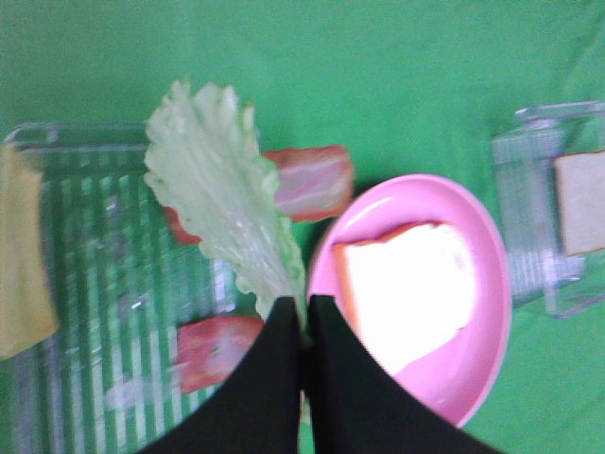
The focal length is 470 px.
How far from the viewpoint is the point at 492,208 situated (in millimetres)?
466

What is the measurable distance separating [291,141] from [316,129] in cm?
2.6

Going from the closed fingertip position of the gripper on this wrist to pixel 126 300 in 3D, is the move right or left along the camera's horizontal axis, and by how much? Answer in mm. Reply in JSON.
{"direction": "left", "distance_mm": 106}

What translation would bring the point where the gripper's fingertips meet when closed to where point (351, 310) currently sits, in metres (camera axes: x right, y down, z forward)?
(0.038, 0.047, 0.229)

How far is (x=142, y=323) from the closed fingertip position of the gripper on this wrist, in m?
0.199

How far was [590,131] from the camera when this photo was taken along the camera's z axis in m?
0.560

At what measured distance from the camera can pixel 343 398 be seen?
7.3 cm

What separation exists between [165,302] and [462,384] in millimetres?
266

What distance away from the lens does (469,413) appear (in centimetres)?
38.6

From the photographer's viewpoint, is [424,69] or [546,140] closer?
[424,69]

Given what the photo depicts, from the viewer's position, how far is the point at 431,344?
0.377 metres

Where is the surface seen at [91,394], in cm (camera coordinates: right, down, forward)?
(-12.1, 10.9, 27.2)

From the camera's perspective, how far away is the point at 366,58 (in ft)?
1.314

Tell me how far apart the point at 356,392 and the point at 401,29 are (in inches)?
15.93

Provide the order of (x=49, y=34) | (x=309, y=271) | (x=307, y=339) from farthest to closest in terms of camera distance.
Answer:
(x=309, y=271) > (x=49, y=34) > (x=307, y=339)

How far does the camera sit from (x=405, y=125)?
417 millimetres

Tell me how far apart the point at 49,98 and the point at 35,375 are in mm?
157

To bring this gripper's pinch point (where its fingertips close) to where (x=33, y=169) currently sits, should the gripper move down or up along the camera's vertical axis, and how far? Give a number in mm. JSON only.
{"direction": "up", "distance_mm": 52}

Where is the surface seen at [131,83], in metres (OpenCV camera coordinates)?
(-0.108, -0.078, 0.300)

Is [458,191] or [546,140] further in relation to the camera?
[546,140]

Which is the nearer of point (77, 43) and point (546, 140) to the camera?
point (77, 43)

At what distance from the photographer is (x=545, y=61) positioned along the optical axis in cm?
53.2

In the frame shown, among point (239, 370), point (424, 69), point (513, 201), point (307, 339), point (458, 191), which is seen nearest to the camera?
point (239, 370)

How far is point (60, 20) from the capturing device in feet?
0.929

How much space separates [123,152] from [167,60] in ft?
0.232

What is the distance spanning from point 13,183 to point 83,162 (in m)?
0.039

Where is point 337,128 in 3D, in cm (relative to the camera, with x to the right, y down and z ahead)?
(3.1, -6.4, 37.9)
